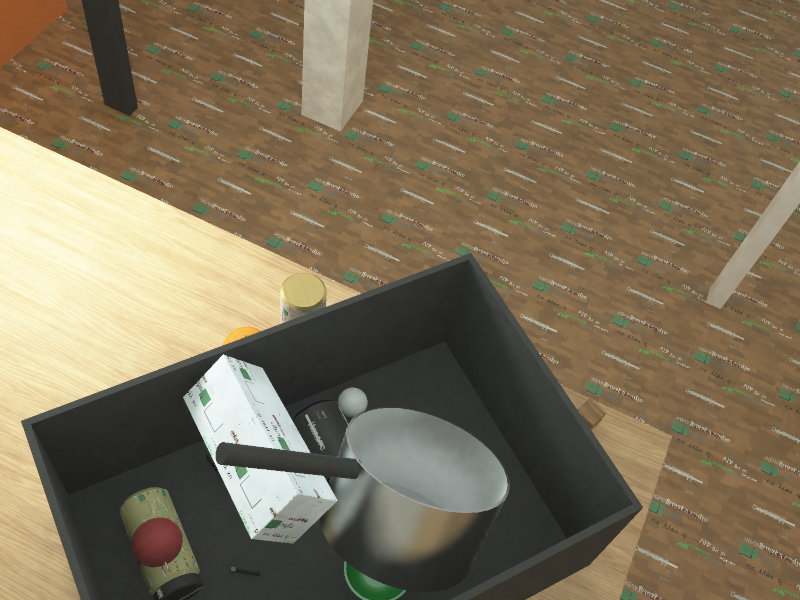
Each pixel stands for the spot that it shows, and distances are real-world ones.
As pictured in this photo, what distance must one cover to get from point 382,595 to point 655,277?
5.727 feet

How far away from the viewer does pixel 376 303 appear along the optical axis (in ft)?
3.885

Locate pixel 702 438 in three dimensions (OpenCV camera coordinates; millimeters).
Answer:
(802, 367, 2371)

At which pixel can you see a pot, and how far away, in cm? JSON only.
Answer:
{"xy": [389, 518], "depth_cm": 95.7}

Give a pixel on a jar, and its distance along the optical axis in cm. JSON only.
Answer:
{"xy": [182, 566], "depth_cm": 109.7}

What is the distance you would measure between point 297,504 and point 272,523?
1.34 inches

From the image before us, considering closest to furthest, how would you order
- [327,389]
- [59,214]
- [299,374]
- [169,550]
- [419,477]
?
[169,550] → [419,477] → [299,374] → [327,389] → [59,214]

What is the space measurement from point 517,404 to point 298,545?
1.151 feet

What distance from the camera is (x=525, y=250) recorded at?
2.656 m

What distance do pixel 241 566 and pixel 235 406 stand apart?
0.259 m

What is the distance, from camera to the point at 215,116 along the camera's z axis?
2.815 m

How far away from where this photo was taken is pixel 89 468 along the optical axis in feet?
3.815

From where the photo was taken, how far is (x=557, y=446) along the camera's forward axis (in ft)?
3.824

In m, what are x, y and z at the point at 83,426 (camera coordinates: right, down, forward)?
(-0.380, 0.152, 1.073)

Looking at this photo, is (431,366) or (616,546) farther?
(431,366)

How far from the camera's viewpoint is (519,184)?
9.181 ft

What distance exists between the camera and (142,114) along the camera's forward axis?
109.68 inches

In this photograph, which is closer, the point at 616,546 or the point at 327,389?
the point at 616,546

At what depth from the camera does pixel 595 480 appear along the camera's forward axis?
1.104 m
